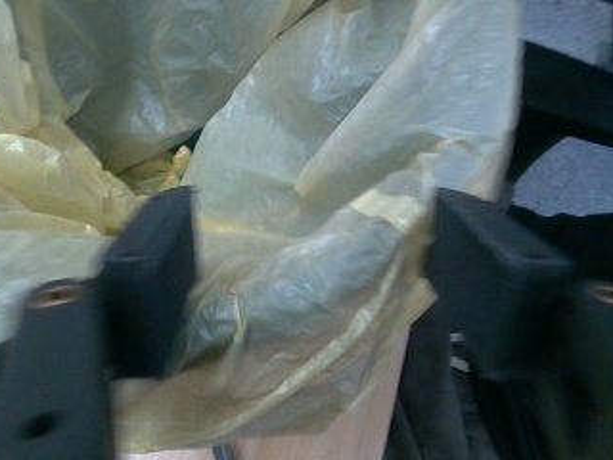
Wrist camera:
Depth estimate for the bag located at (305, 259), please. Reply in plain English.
The z-distance from the camera to the bag located at (305, 259) is 9.9 cm.
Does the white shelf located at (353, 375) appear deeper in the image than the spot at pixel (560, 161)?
I'd need a view that shows the white shelf, and this one doesn't.
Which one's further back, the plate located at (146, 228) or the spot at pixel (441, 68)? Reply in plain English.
I don't see the plate anywhere in the frame.
